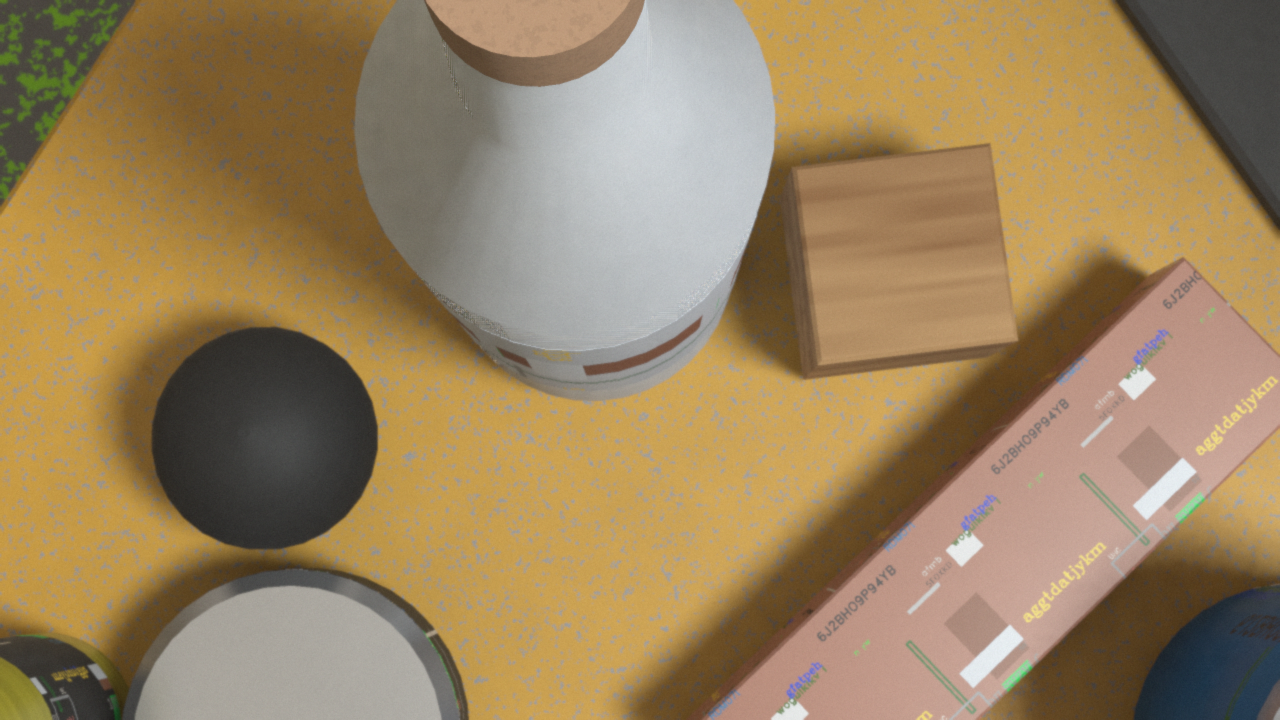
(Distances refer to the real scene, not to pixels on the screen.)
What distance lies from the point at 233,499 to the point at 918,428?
181mm

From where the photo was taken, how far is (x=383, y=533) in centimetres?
55.5

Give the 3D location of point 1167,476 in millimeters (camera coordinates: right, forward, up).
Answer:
(131, 518, -29)

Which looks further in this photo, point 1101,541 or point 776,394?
point 776,394

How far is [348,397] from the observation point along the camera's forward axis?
51.6cm

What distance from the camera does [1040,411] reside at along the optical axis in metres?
0.52

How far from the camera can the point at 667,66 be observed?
330mm

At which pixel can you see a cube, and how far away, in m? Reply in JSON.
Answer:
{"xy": [897, 261], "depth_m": 0.511}

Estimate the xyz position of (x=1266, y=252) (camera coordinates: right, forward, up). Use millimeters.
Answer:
(169, 560, 29)

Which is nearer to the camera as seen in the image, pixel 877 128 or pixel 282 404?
pixel 282 404

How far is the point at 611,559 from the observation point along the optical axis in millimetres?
554

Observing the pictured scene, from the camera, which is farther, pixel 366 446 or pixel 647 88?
pixel 366 446

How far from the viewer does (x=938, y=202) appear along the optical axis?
51.2cm

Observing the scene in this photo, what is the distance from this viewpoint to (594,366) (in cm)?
44.7

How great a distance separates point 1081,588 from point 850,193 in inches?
4.47

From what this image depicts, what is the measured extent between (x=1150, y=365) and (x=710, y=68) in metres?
0.21

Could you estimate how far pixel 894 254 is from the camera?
51.1 cm

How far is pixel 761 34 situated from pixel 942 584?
0.519ft
